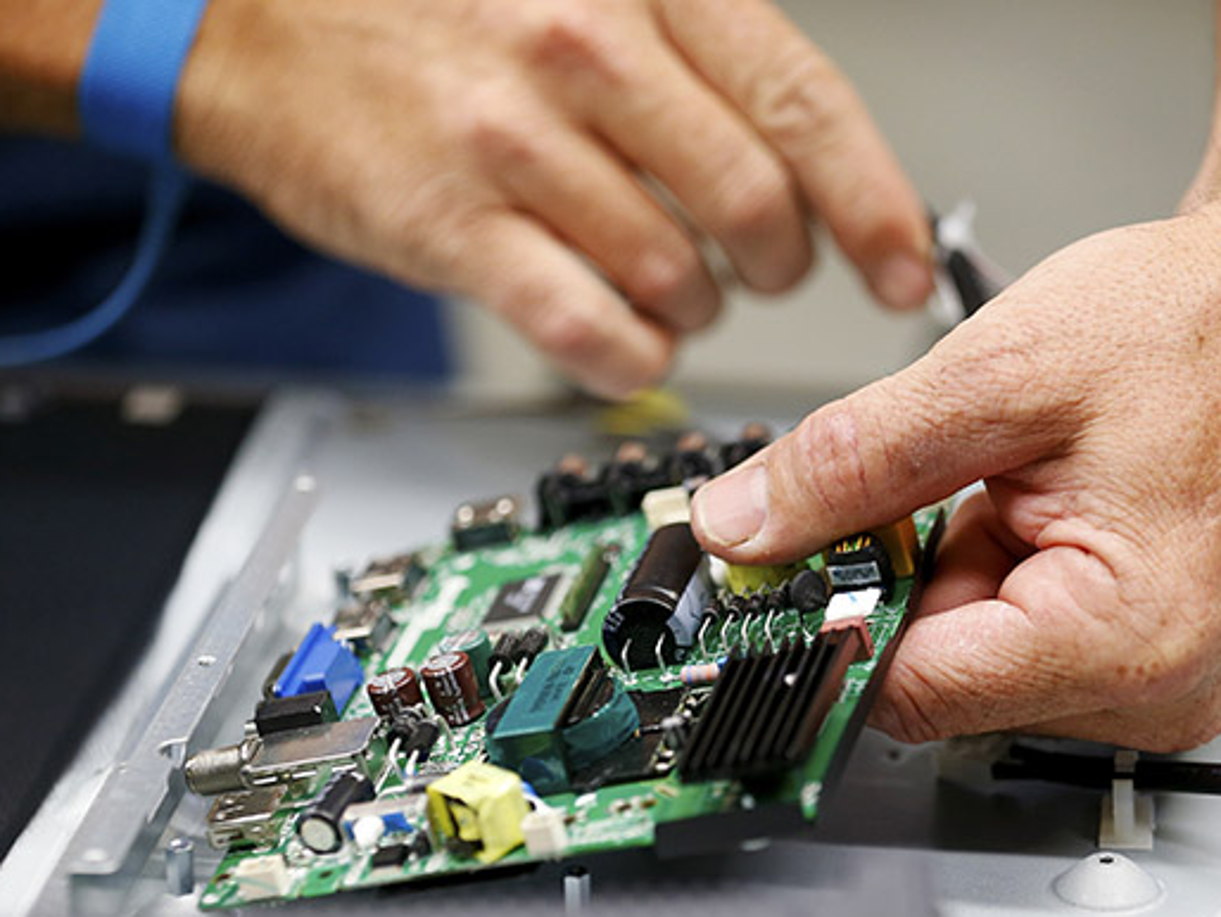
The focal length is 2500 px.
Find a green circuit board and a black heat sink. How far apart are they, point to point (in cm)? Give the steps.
Green circuit board: at (599, 789), depth ~ 43.8 cm
Black heat sink: at (768, 711), depth ~ 42.1 cm
Difference in the image plane ~ 3.3 cm
Depth difference = 43.8 - 42.1 = 1.7 cm
Distance = sqrt(difference in the image plane**2 + depth difference**2) = sqrt(3.3**2 + 1.7**2) = 3.7 cm
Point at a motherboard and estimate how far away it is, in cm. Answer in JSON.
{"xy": [557, 690], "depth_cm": 45.0}
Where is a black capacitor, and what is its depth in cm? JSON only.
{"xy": [656, 602], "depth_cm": 46.8}
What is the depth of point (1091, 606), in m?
0.441
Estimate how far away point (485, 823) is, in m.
0.425
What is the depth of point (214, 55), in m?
0.645
